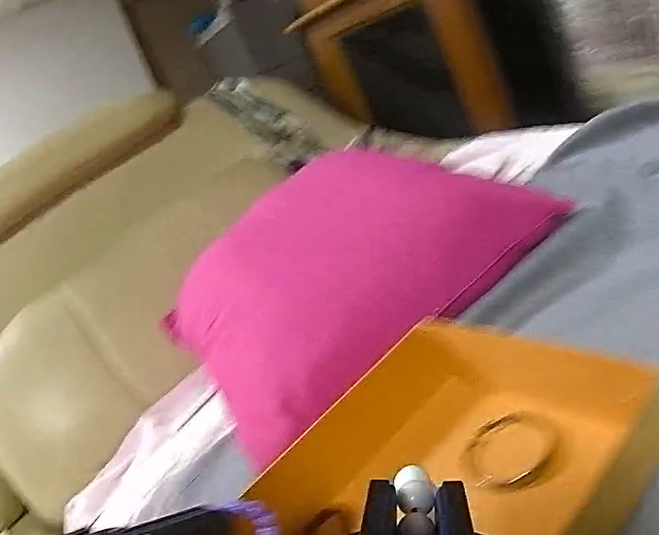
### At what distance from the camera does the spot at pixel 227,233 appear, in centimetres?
64.6cm

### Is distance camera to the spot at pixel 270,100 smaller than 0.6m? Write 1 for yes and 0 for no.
0

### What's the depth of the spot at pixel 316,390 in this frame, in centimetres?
40.7cm

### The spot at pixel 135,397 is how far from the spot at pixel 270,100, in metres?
0.708m

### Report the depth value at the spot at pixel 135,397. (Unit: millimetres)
652mm

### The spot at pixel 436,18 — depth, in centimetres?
92.3cm

